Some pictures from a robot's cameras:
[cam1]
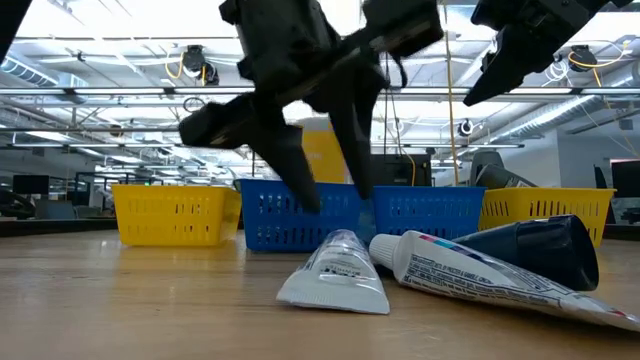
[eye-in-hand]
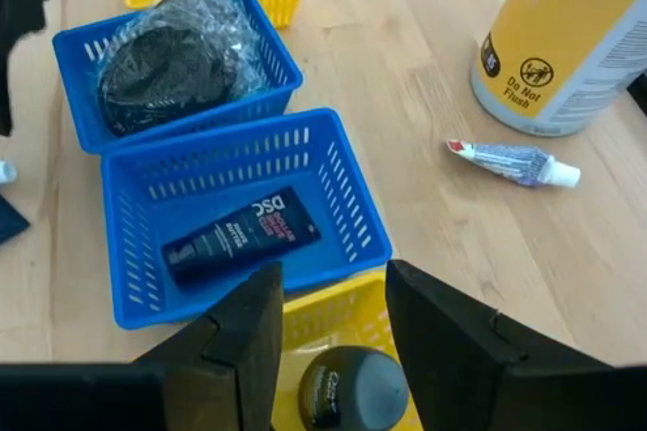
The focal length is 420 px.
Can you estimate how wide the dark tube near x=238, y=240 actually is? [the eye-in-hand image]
Best guess: 3.5cm.

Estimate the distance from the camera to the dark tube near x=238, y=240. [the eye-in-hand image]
I'd say 27.3cm.

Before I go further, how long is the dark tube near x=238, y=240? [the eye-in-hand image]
It's 10.0cm long.

